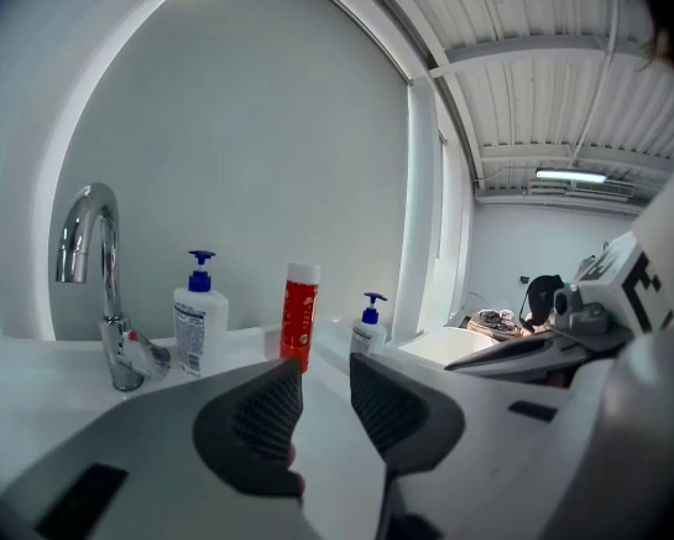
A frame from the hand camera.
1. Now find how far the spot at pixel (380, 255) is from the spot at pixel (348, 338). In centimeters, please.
Just about 56.8 centimeters.
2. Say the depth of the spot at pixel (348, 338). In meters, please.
The camera is 0.494 meters from the spot at pixel (348, 338).
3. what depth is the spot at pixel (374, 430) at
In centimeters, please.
Somewhere near 7.7 centimeters.
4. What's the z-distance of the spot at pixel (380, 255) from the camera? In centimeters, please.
95.9 centimeters, roughly.
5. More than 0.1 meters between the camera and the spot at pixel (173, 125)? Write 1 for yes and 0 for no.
1
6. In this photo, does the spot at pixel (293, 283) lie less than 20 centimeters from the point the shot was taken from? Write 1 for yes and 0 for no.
0
